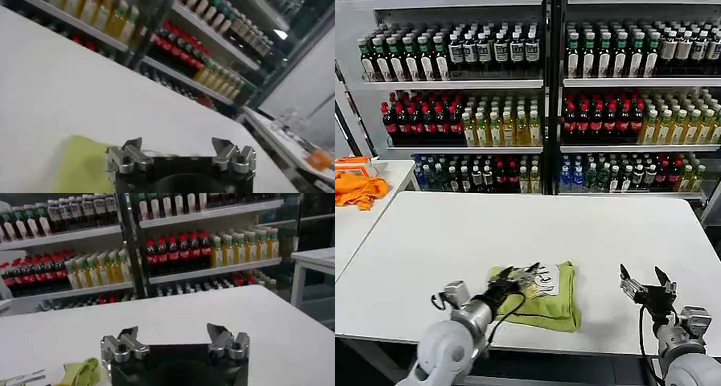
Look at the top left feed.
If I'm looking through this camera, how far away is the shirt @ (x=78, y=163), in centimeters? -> 22.3 cm
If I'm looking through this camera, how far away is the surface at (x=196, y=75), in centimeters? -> 129.6 cm
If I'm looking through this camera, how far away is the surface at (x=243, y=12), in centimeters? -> 144.3 cm
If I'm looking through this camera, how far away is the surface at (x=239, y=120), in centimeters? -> 136.8 cm
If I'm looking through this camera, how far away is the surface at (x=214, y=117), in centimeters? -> 70.6 cm
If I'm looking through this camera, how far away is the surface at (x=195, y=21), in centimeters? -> 107.0 cm
